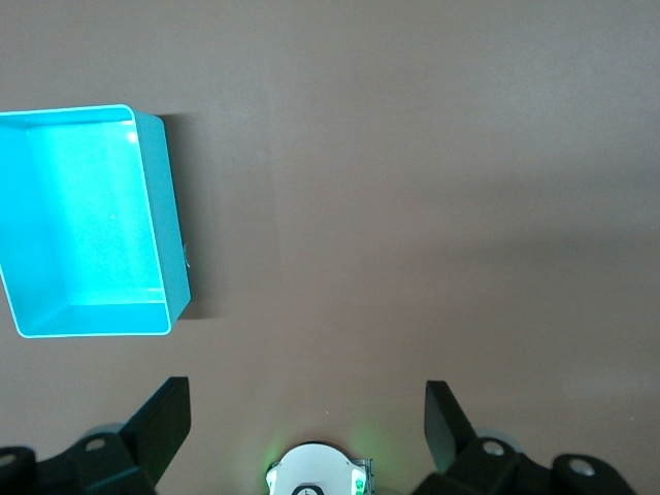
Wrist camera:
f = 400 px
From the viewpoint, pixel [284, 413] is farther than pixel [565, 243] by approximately 0.11 m.
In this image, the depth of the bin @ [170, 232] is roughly 0.62 m.
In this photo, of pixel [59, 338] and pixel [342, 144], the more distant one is pixel [59, 338].
